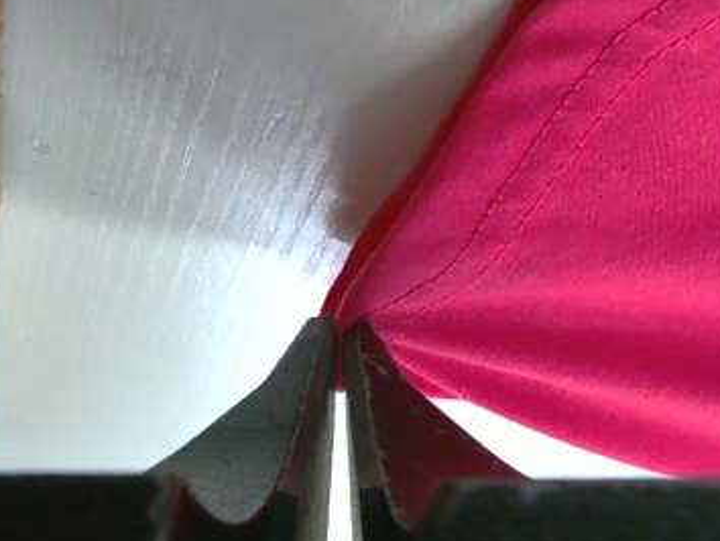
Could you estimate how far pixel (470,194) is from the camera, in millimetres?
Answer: approx. 139 mm
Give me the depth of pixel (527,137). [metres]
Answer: approx. 0.133 m
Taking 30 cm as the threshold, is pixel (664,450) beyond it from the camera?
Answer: no
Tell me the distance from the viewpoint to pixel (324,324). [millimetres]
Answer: approx. 150 mm
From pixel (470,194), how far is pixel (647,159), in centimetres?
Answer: approx. 3.0 cm
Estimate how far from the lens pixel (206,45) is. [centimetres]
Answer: approx. 13.2 cm
